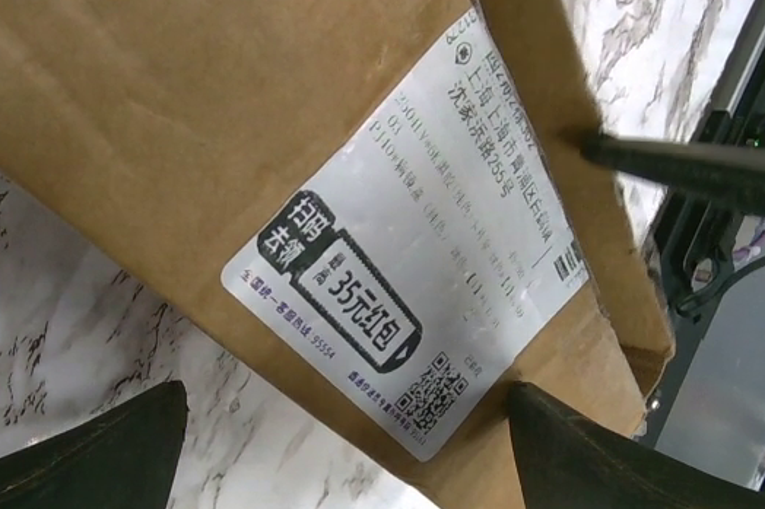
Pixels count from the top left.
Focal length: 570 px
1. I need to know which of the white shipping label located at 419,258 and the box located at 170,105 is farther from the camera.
The white shipping label
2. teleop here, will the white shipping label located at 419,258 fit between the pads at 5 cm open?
No
